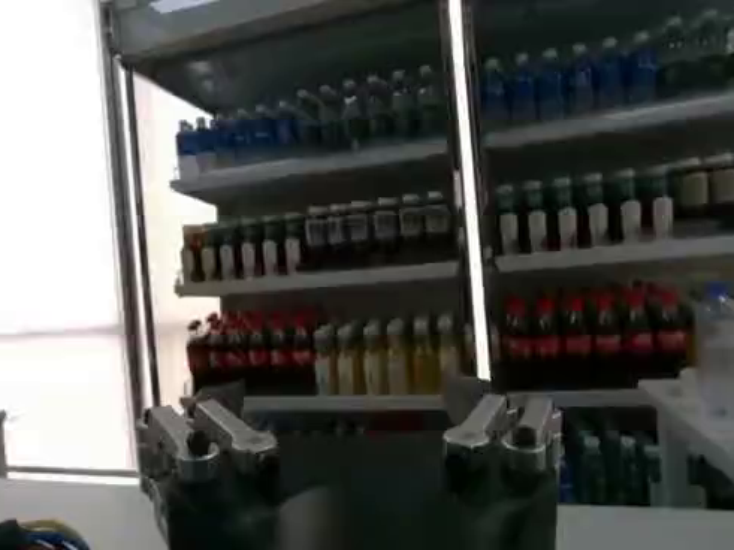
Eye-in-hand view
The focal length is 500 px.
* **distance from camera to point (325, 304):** 177 centimetres
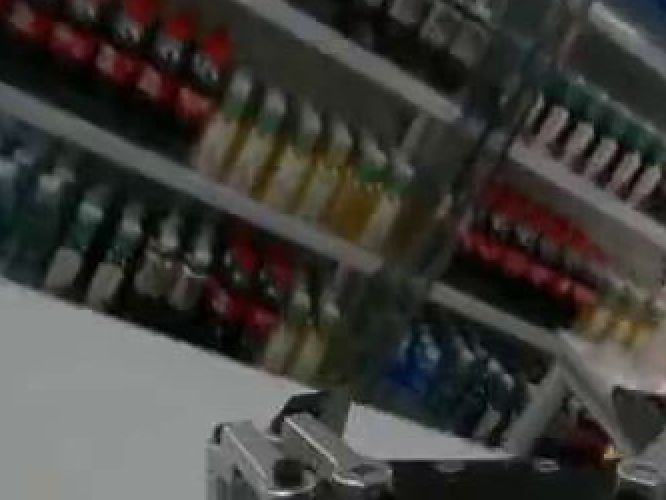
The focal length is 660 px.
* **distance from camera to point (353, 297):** 147 centimetres
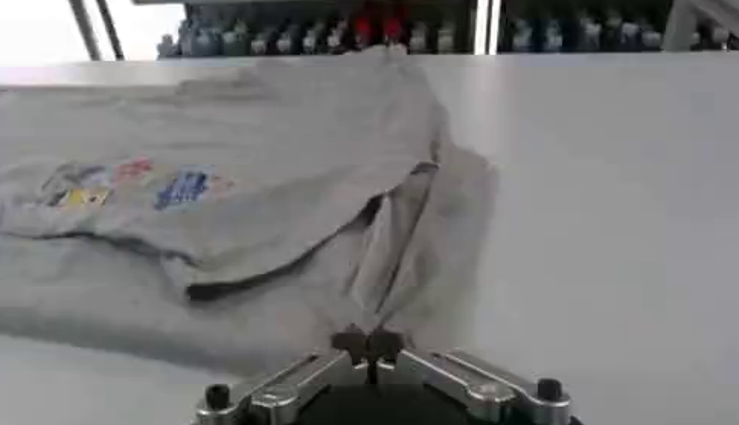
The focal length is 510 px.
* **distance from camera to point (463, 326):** 25 centimetres
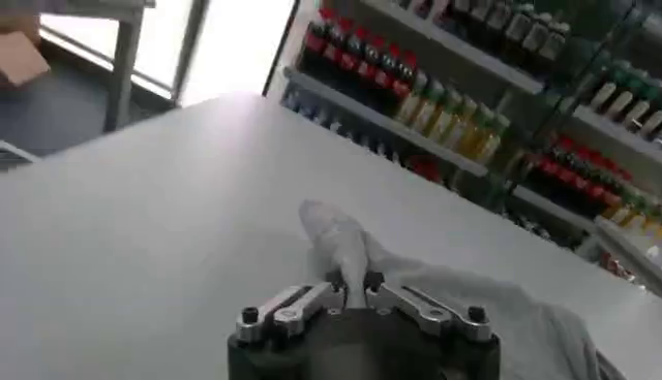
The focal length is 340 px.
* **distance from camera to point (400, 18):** 121 centimetres
